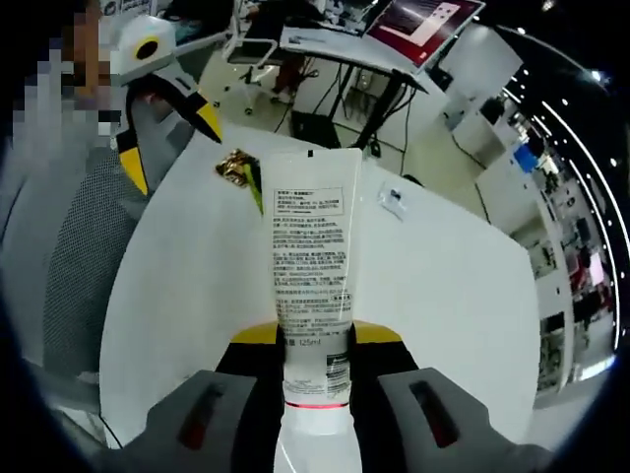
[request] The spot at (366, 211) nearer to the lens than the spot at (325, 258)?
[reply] No
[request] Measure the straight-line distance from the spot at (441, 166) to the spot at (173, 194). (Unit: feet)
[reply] Approx. 8.1ft
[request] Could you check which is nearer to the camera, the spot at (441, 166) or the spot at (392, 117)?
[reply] The spot at (392, 117)
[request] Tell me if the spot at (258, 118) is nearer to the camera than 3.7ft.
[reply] No
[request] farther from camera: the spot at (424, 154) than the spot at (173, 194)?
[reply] Yes
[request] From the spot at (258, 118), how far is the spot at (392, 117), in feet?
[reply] Approx. 3.7ft
